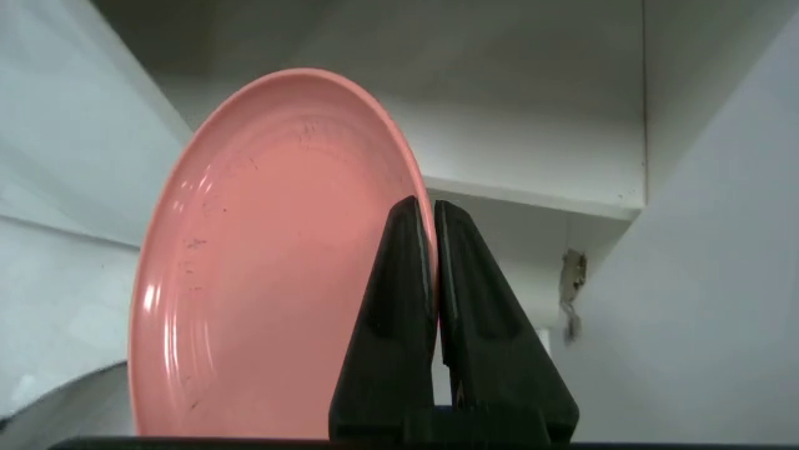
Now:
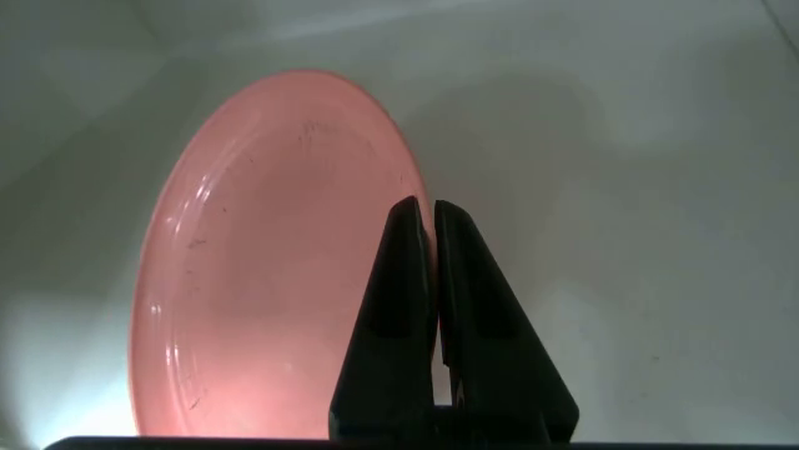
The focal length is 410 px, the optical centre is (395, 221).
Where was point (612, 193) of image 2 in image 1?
[526, 31]
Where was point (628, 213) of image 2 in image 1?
[532, 42]
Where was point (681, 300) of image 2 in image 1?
[546, 80]
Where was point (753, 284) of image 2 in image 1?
[577, 74]
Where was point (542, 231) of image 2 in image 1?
[487, 48]
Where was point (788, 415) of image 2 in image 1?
[572, 117]
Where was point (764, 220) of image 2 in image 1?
[592, 49]
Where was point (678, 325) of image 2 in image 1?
[542, 89]
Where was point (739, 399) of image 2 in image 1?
[557, 114]
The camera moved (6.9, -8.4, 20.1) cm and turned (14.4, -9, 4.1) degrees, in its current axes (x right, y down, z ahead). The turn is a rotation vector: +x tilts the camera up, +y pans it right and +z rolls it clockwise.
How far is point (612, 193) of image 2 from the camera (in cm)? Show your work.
Same point in image 1: (526, 31)
Lens distortion: small
Corrected for the turn = (526, 31) rotated by (-14.4, 9, -4.1) degrees = (577, 127)
Shift in y = 127 − 193 = -66 px
Pixels from centre = 127 − 221 = -94 px
Depth = (focal length × move down − pixels from centre × move ahead) ÷ shift = (410 × (-8.4) − (-94) × 20.1) ÷ (-66) = (-3444 − (-1889.4)) ÷ (-66) = -1554.6 ÷ (-66) = 23.6 cm
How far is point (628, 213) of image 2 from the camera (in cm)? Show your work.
Same point in image 1: (532, 42)
Lens distortion: small
Corrected for the turn = (532, 42) rotated by (-14.4, 9, -4.1) degrees = (584, 136)
Shift in y = 136 − 213 = -77 px
Pixels from centre = 136 − 221 = -85 px
Depth = (focal length × move down − pixels from centre × move ahead) ÷ shift = (410 × (-8.4) − (-85) × 20.1) ÷ (-77) = (-3444 − (-1708.5)) ÷ (-77) = -1735.5 ÷ (-77) = 22.5 cm
